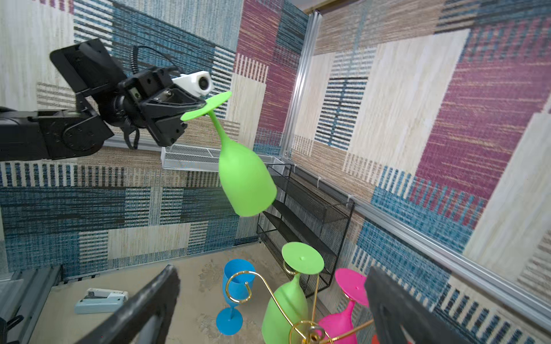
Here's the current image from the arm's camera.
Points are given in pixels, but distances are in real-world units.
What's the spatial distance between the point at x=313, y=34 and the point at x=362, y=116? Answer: around 0.41 metres
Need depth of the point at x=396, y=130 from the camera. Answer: around 0.51 metres
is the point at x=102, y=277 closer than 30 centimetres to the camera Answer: no
